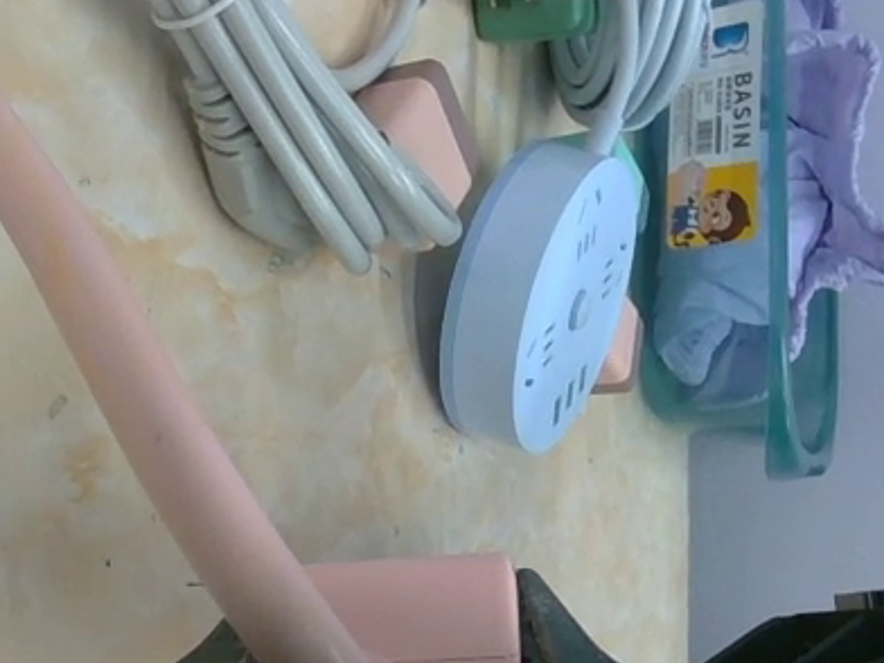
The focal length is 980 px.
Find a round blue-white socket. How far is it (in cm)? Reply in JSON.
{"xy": [540, 287], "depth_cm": 30.8}
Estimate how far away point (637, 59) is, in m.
0.365
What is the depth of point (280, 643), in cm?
8.5
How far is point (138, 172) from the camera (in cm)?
22.3
